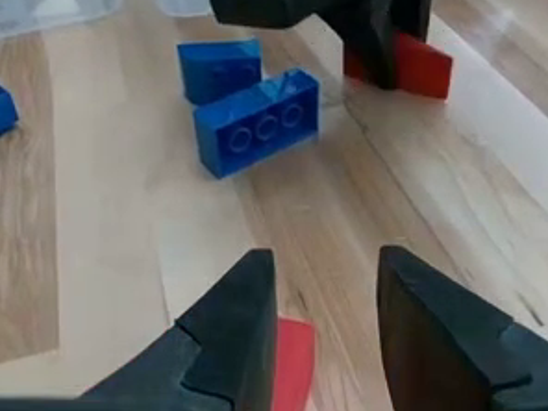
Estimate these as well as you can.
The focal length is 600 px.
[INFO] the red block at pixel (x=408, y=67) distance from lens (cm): 34.2
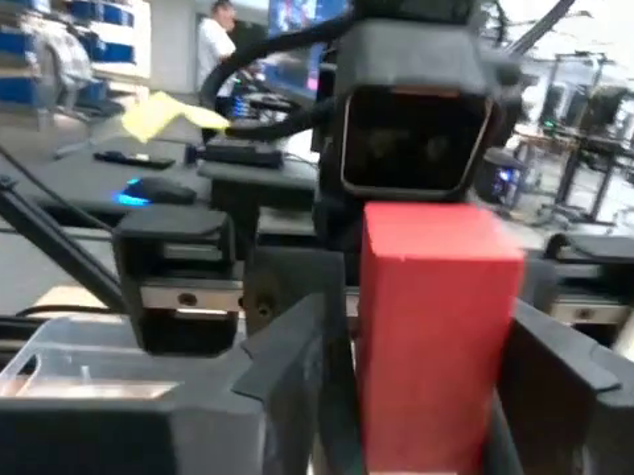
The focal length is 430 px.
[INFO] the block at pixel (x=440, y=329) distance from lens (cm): 8.3
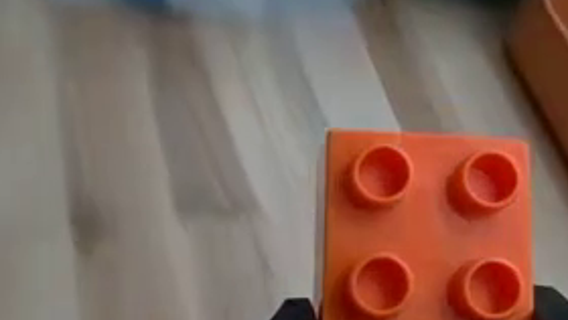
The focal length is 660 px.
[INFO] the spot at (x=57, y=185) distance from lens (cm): 28.2
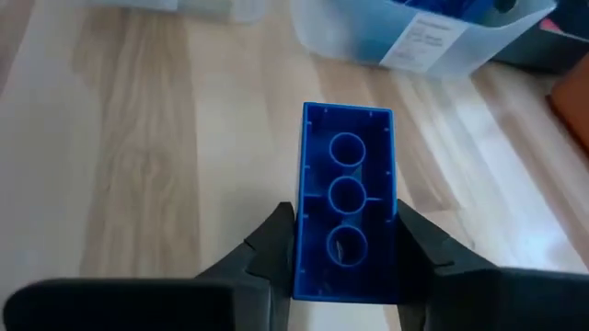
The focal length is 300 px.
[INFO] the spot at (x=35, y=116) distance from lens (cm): 14.5
